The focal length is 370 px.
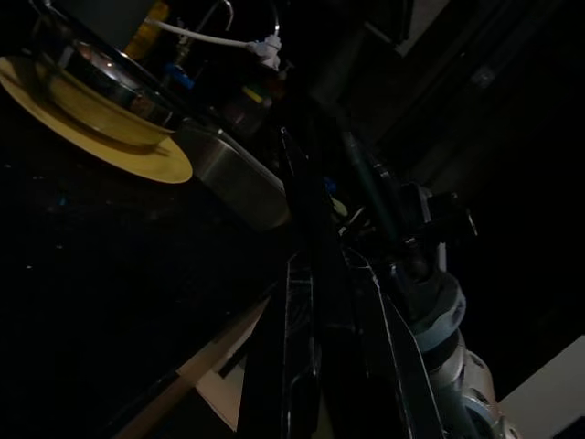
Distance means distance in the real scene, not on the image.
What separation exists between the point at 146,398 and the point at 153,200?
23.5 cm

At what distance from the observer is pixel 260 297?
0.390 m

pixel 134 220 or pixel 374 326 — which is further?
pixel 134 220

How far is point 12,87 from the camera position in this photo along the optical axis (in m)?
0.334

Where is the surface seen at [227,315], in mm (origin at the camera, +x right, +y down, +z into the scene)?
(-61, 86, 318)

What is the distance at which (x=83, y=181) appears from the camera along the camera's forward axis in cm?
32.8

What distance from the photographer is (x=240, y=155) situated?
972 mm

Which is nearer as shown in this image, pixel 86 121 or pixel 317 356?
pixel 317 356

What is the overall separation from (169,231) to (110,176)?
0.268 feet

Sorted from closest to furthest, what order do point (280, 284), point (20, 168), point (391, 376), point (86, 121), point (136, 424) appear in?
point (391, 376) → point (280, 284) → point (136, 424) → point (20, 168) → point (86, 121)

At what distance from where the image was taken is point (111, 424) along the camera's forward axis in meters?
0.176

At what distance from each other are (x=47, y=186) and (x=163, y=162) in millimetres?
186

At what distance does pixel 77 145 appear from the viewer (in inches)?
13.27

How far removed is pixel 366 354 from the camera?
6.9 centimetres

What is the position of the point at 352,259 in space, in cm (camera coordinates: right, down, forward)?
(1.4, 1.2, 9.9)

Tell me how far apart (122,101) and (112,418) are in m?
0.294

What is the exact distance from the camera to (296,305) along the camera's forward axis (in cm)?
7.9

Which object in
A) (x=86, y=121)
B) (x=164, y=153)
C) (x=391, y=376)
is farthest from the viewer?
(x=164, y=153)

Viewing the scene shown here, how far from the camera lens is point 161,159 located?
470mm

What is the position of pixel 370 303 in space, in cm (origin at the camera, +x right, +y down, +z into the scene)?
(1.6, 1.9, 8.1)

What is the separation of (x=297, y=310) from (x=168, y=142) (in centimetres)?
50.4

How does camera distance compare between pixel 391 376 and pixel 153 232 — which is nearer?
pixel 391 376

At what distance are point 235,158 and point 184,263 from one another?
662mm
